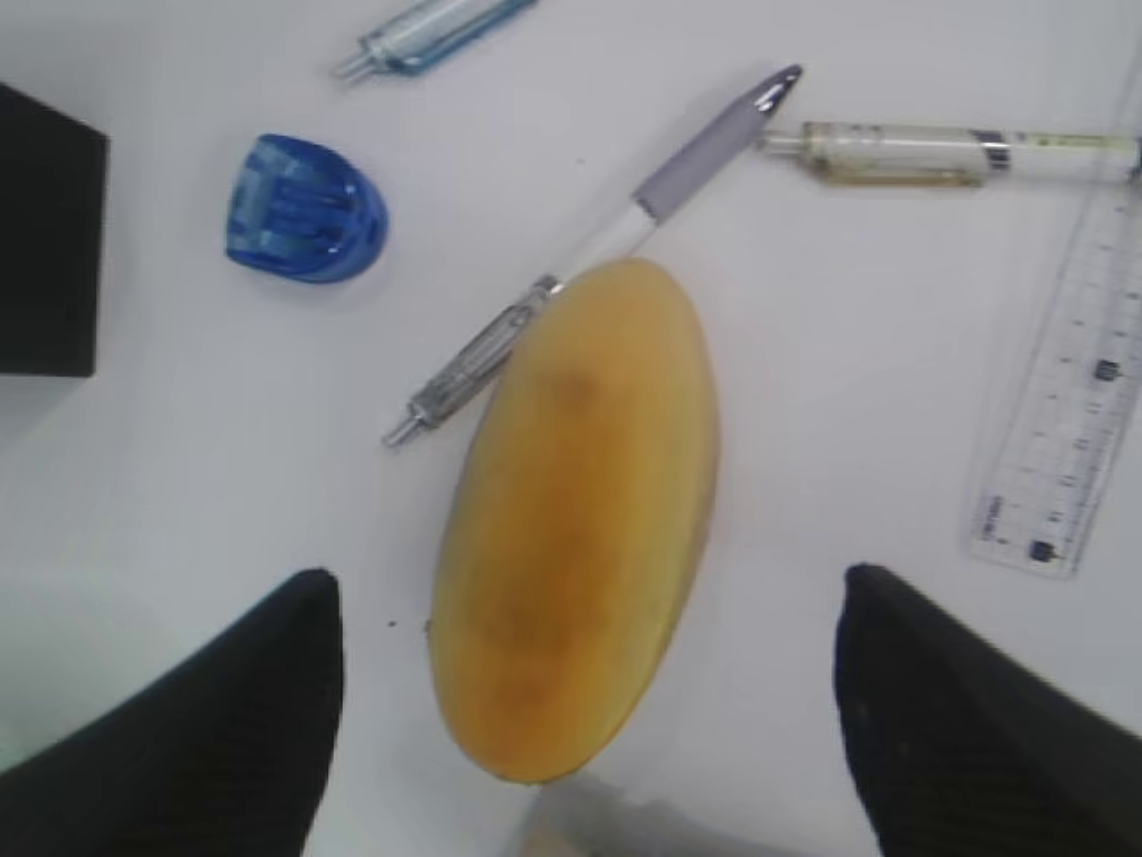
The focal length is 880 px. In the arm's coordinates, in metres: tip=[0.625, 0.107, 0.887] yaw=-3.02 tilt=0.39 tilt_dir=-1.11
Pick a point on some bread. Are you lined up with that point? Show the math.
Bread: pixel (571, 518)
Spot straight below the gripper: (623, 551)
Error right in the image ~ -0.010 m
Error up in the image ~ 0.007 m
Image right, in the arm's axes = (cos(yaw), sin(yaw)) = (cos(-3.02), sin(-3.02)) = (-0.993, -0.121)
Image up, in the arm's axes = (-sin(yaw), cos(yaw)) = (0.121, -0.993)
Move = error right * image right + error up * image up = -0.010 * (-0.993, -0.121) + 0.007 * (0.121, -0.993) = (0.011, -0.006) m
New position = tip + move = (0.625, 0.107) + (0.011, -0.006) = (0.636, 0.101) m
Distance to move = sqrt(0.011**2 + (-0.006)**2) = 0.013 m
Lined up (within 0.02 m)? 0.013 < 0.02, so yes
